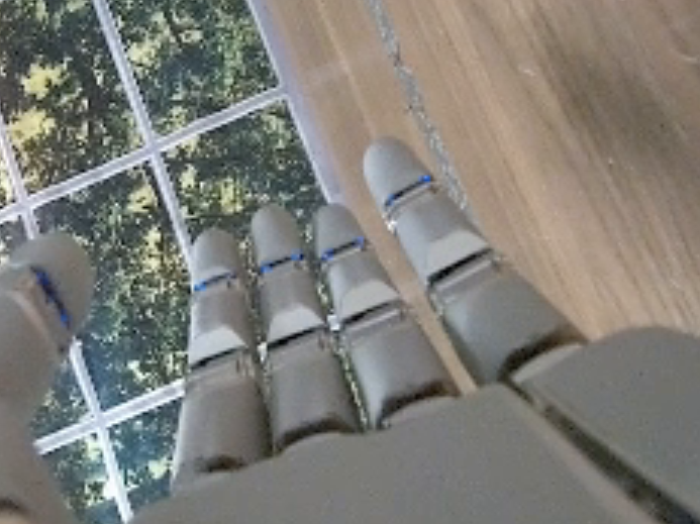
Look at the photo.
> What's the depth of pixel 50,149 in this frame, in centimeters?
59.2 centimeters
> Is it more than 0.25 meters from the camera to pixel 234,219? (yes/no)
Yes
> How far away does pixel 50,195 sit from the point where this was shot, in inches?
23.1 inches
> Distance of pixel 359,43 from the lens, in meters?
0.393 meters
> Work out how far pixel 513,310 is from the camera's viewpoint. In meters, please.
0.112 meters
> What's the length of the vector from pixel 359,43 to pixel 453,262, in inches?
11.4 inches
